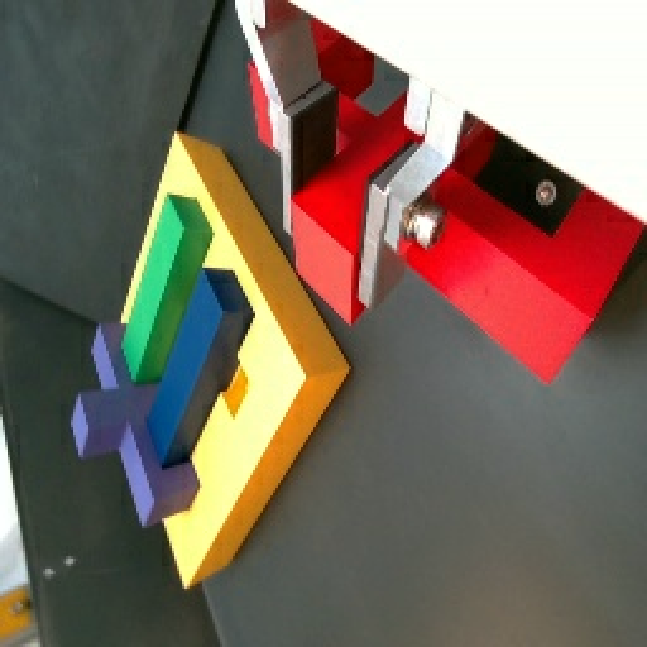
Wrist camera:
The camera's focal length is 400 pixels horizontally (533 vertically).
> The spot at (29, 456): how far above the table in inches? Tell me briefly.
It's 5.1 inches up.
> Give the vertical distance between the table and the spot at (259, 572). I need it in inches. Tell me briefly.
It's 0.0 inches up.
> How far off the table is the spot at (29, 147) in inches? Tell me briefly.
It's 4.7 inches up.
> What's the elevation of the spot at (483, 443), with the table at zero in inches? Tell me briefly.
It's 0.0 inches up.
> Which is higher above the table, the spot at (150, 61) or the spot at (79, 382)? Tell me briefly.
The spot at (79, 382) is higher.
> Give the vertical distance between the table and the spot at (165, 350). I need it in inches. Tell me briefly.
It's 2.3 inches up.
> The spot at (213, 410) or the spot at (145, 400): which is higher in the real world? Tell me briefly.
The spot at (145, 400) is higher.
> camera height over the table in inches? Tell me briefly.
The camera is at 9.7 inches.
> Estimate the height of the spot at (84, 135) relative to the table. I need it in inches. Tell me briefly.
It's 3.1 inches up.
